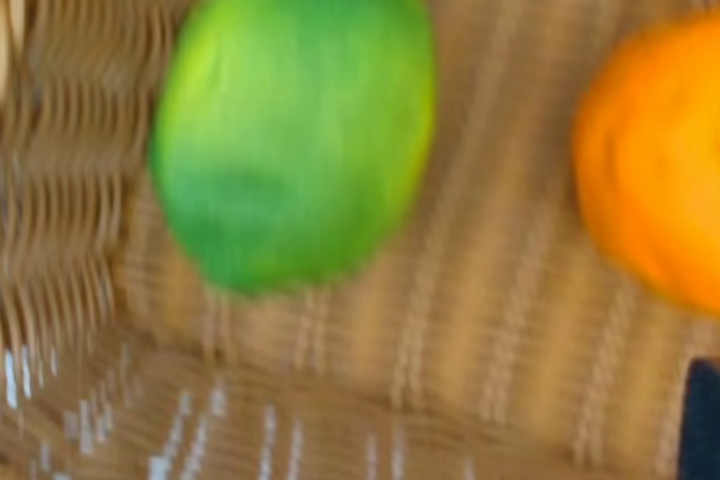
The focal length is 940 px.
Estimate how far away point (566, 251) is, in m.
0.249
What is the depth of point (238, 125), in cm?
19.3
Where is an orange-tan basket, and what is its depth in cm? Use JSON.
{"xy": [38, 186], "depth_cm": 20.8}
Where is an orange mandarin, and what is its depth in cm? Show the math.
Position in the image: (697, 161)
Edges: (682, 22), (682, 302)
Apparent span = 302 − 22 = 280 px
Real span ≈ 6.0 cm
Distance from the camera = focal length × real span ÷ apparent span = 940 × 6.0 ÷ 280 = 20.1 cm
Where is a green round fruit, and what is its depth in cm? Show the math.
Position in the image: (296, 106)
Edges: (156, 112), (434, 112)
Apparent span = 434 − 156 = 278 px
Real span ≈ 6.1 cm
Distance from the camera = focal length × real span ÷ apparent span = 940 × 6.1 ÷ 278 = 20.6 cm
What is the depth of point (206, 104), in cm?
19.7
